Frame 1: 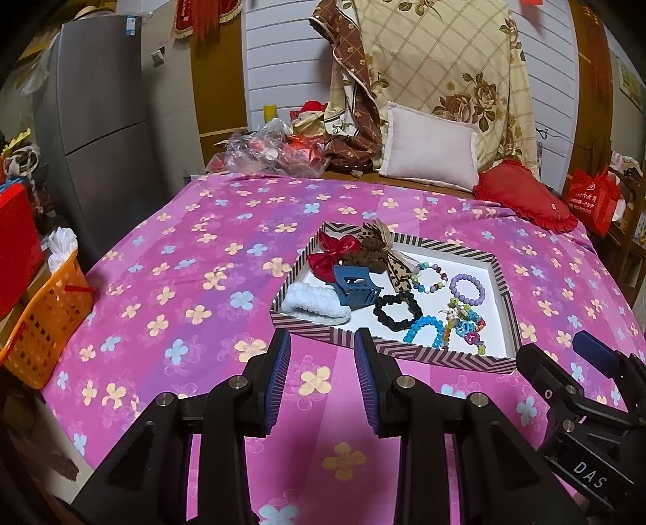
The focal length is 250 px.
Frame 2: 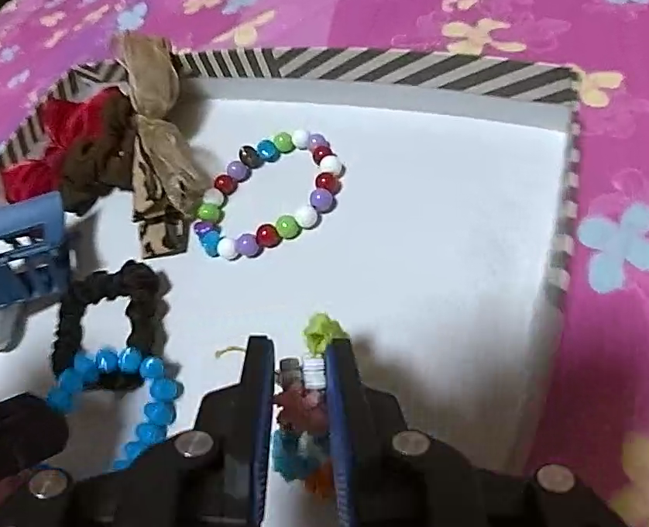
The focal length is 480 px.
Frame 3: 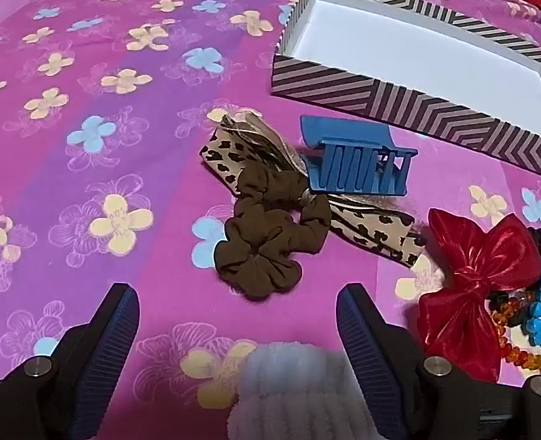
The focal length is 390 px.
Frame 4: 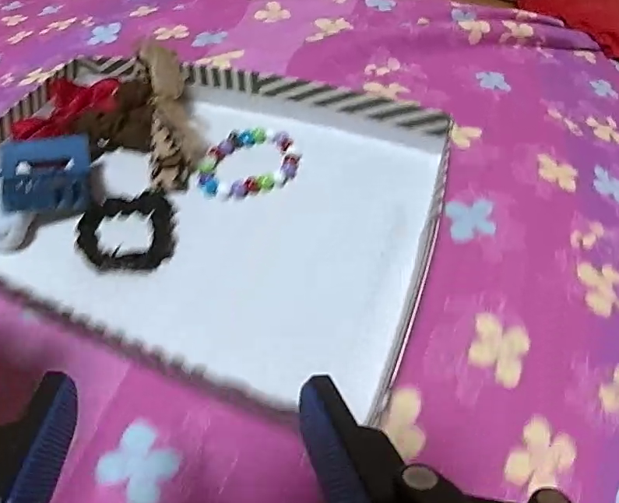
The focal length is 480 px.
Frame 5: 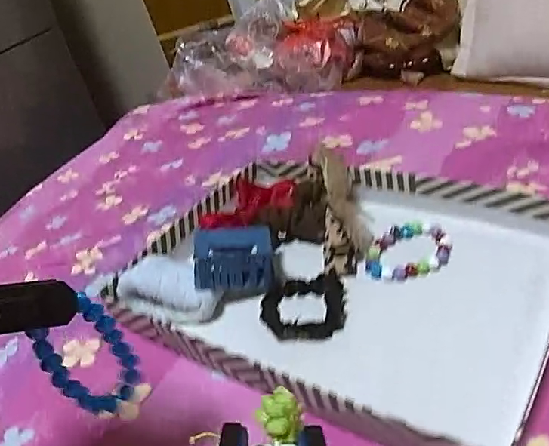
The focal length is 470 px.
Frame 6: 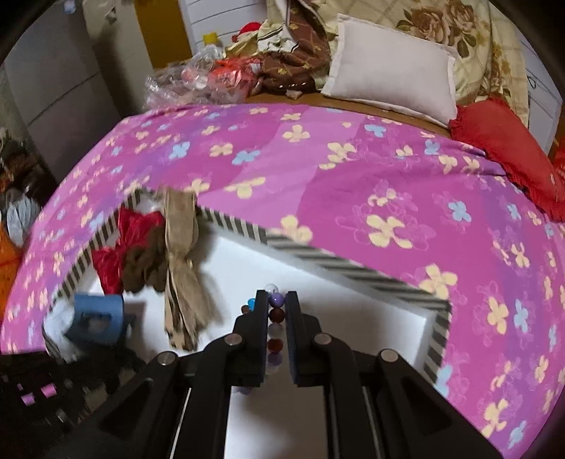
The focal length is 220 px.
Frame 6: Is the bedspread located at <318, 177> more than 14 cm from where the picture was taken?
yes
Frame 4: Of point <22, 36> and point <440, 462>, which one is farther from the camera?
point <22, 36>
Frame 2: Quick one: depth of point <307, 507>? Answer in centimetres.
approximately 14.2 cm
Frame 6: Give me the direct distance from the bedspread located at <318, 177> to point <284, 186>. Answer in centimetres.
approximately 3.8 cm
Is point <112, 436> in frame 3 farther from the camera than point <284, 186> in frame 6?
no
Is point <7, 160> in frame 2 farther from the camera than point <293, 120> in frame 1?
no
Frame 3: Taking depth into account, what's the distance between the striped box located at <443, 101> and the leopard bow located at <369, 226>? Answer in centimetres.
approximately 12.6 cm
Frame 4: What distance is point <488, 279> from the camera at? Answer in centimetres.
approximately 26.8 cm
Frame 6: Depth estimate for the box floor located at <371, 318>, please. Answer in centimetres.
approximately 14.1 cm
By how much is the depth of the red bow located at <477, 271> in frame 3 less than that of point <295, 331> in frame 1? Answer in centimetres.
10.9 cm
